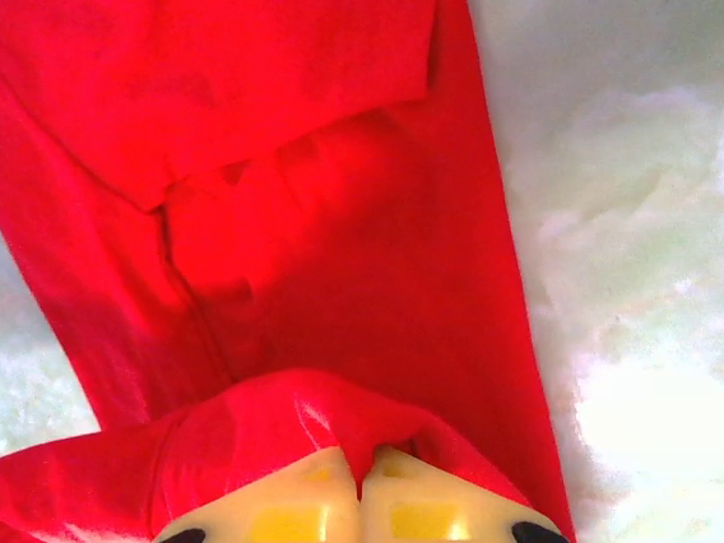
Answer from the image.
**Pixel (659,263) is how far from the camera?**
139mm

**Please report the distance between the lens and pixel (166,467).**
166mm

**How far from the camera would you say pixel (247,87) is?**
164mm

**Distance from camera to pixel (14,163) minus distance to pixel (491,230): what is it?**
60mm

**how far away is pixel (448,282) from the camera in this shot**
165mm

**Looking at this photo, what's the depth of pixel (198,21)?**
165mm

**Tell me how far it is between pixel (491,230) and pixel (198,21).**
120mm

